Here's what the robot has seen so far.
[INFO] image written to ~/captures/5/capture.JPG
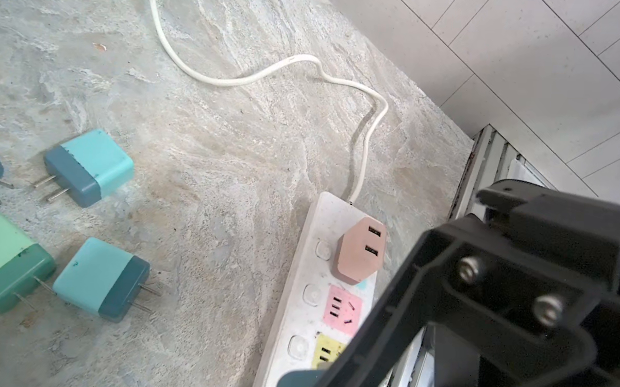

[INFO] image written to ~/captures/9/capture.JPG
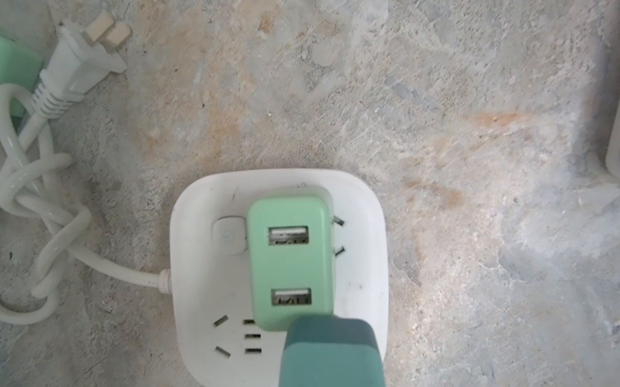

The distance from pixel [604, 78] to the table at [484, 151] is 64 mm.
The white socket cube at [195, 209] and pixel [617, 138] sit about 196 mm from each other.
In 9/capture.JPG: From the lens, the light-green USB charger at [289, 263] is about 107 mm away.
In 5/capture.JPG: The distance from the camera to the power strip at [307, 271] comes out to 301 mm.
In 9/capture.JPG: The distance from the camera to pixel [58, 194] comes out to 175 mm.
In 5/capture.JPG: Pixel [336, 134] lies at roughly 435 mm from the camera.
